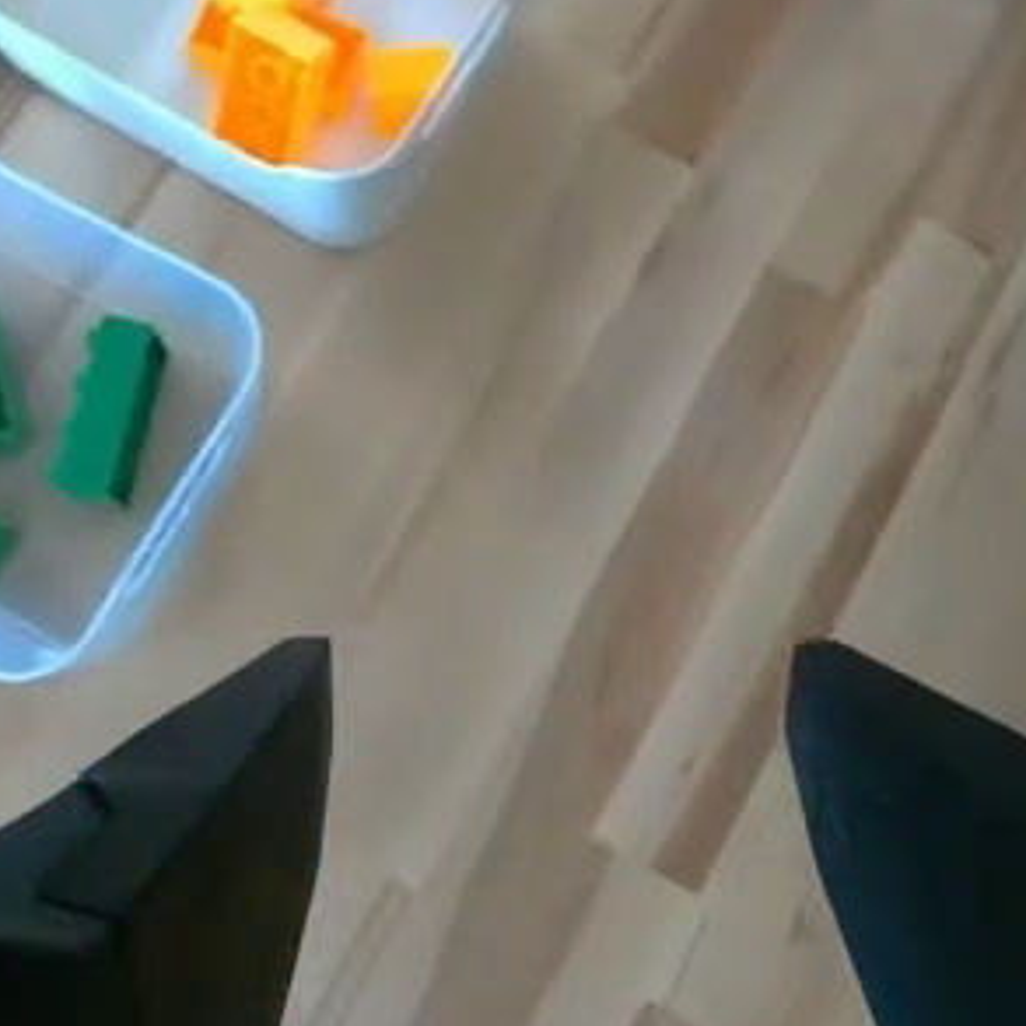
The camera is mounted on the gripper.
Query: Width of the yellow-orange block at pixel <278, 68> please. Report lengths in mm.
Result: Approx. 39 mm
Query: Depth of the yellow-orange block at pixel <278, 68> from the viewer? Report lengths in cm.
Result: Approx. 39.6 cm
